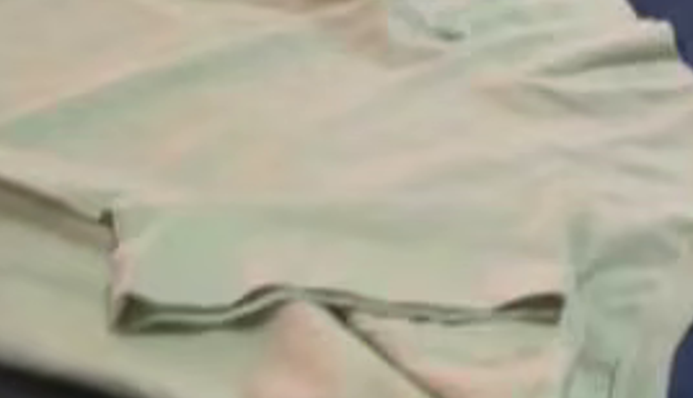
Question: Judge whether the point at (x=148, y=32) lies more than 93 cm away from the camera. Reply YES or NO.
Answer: NO.

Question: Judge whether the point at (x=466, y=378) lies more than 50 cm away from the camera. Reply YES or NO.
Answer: NO.

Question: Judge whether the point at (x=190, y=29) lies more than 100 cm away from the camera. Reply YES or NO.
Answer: NO.

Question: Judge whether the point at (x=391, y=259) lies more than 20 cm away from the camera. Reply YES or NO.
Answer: YES.

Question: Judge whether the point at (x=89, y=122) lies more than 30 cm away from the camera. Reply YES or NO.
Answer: YES.

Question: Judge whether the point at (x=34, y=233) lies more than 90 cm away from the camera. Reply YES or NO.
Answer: NO.

